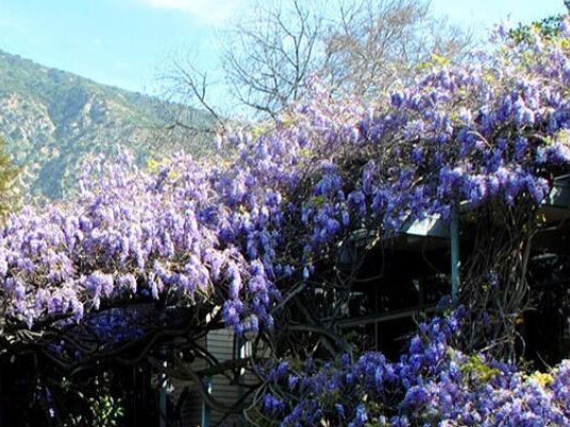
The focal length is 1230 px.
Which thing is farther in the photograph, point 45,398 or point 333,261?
point 45,398

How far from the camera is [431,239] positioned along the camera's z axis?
44.7 feet

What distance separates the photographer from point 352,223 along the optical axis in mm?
13000

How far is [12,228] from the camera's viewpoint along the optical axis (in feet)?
40.9

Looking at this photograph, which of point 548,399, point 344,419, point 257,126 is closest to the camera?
point 548,399

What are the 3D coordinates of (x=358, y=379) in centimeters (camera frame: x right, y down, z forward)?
(71, 161, 1191)

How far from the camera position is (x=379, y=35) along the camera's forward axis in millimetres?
29288

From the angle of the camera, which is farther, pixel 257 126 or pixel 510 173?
pixel 257 126

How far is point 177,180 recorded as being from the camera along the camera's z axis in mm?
13982

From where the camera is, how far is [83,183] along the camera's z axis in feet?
44.9

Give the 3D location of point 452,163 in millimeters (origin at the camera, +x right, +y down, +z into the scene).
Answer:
(1642, -494, 12204)

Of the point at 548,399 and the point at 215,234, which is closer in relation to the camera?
the point at 548,399

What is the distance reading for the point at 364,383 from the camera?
1187cm

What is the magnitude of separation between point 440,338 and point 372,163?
2161 millimetres

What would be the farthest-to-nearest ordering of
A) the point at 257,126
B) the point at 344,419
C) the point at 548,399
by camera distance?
the point at 257,126 → the point at 344,419 → the point at 548,399

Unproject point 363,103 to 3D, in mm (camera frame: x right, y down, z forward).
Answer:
(894, -1262, 14232)

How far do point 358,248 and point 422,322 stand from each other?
4.61ft

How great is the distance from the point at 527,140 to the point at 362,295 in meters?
4.17

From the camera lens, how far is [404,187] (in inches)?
489

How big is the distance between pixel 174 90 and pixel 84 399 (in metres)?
13.8

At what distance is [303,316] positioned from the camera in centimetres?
1341

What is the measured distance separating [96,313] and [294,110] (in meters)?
3.35

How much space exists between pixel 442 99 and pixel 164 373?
5.29 m
